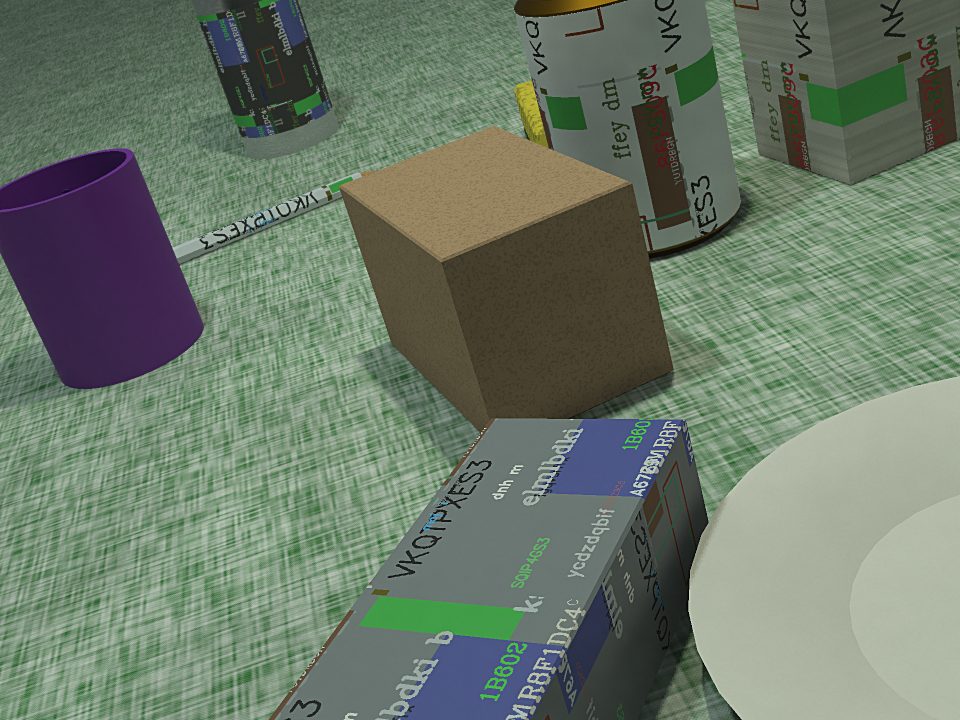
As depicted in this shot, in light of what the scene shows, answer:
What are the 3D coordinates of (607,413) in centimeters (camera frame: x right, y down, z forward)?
(4.2, 1.8, 40.5)

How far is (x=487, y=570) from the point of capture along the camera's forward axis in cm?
27.7

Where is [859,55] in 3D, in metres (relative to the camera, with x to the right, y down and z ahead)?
(0.153, -0.123, 0.496)

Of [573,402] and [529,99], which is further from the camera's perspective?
[529,99]

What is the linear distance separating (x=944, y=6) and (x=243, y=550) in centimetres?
35.4

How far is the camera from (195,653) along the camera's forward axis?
0.35m

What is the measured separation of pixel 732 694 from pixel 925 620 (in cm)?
5.4

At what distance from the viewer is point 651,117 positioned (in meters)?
0.47

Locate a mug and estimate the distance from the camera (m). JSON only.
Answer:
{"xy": [96, 269], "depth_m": 0.517}

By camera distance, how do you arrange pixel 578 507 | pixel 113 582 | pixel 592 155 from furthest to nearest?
pixel 592 155
pixel 113 582
pixel 578 507

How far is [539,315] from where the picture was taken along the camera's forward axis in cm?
39.0

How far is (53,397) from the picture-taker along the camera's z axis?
0.54 m

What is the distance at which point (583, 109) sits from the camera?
1.567 ft

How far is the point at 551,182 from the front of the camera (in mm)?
405

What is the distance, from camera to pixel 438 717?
0.785 feet

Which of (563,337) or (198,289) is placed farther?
(198,289)

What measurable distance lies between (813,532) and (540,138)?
1.105 ft

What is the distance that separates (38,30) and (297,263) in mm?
1394
